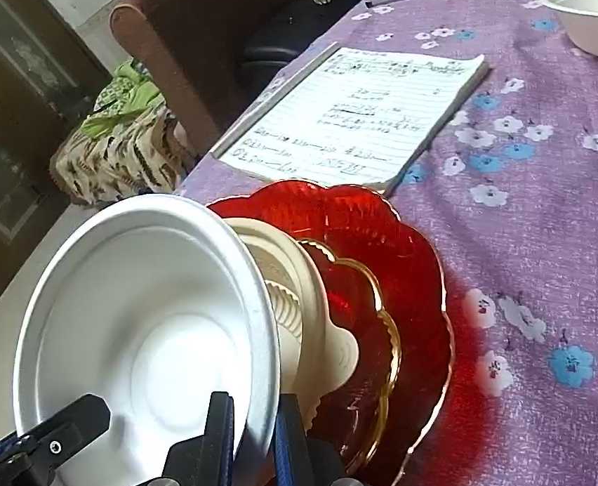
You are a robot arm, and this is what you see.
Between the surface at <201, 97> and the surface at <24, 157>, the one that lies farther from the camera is the surface at <24, 157>.
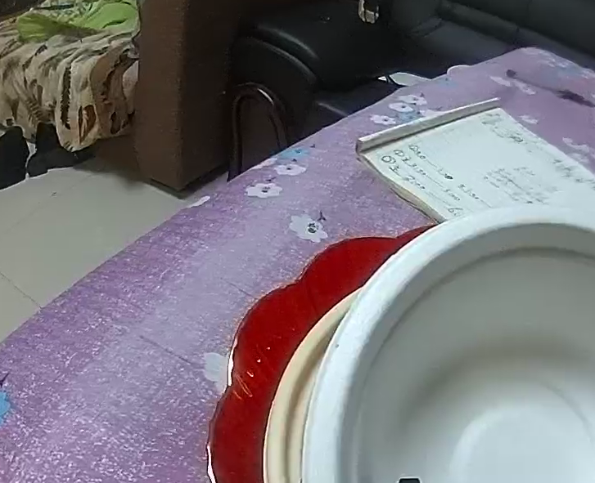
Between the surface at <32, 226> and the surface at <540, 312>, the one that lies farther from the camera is the surface at <32, 226>.
